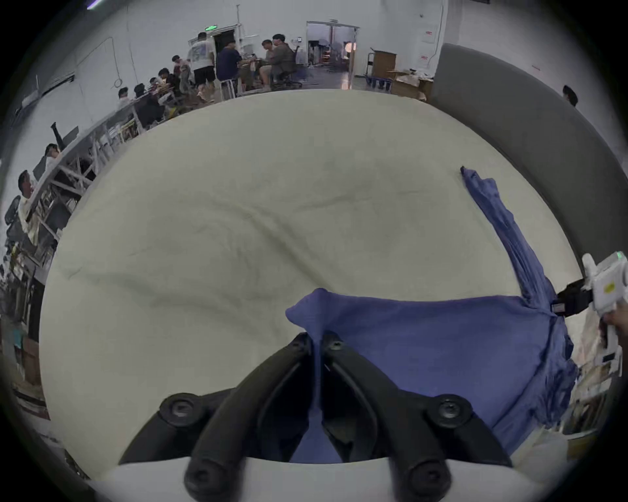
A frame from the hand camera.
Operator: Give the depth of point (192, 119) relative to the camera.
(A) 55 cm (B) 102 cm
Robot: A
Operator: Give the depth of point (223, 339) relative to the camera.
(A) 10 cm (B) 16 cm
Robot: B
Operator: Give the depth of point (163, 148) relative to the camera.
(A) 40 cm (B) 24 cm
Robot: A
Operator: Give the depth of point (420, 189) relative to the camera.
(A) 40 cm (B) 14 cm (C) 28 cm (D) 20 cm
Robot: C
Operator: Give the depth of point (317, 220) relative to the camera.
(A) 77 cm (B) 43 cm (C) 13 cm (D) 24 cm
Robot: D
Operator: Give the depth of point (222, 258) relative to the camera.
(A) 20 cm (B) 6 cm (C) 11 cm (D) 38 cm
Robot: A
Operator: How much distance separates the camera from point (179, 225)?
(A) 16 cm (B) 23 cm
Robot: B
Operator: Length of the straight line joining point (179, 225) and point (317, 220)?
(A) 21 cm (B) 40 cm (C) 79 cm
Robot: A
